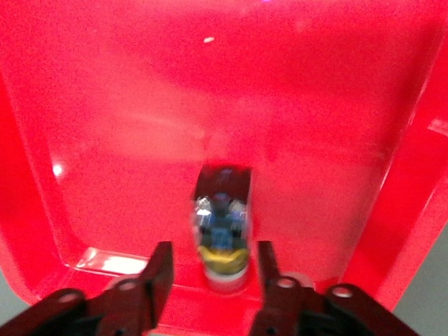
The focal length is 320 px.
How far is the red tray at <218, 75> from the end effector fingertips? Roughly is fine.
approximately 10 centimeters

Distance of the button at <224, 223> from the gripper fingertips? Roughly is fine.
approximately 3 centimeters

